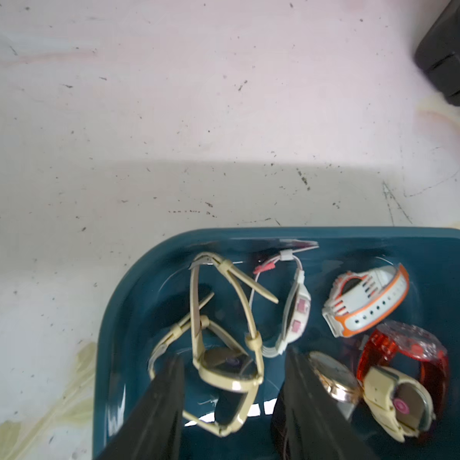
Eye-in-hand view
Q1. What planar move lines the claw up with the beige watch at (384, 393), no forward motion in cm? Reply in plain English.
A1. The offset is 8.9 cm right and 6.6 cm down.

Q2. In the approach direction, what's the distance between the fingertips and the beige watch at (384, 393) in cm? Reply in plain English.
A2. The beige watch at (384, 393) is 3.2 cm ahead.

